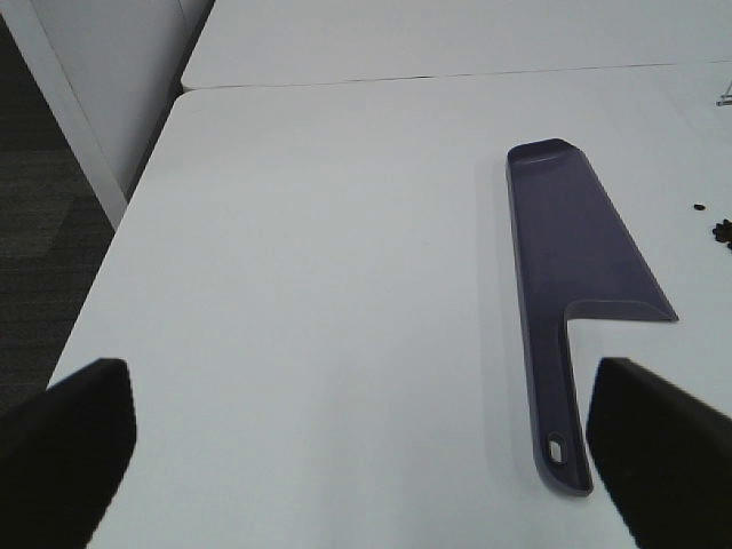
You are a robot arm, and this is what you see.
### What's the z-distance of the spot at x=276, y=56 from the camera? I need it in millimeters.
735 millimeters.

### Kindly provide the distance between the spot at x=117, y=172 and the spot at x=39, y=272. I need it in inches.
40.0 inches.

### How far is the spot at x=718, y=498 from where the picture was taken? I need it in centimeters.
8.3 centimeters.

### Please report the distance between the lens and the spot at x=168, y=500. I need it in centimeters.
36.9 centimeters.

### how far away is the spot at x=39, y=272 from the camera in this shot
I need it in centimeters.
140.8 centimeters.

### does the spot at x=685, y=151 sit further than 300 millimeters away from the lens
Yes.

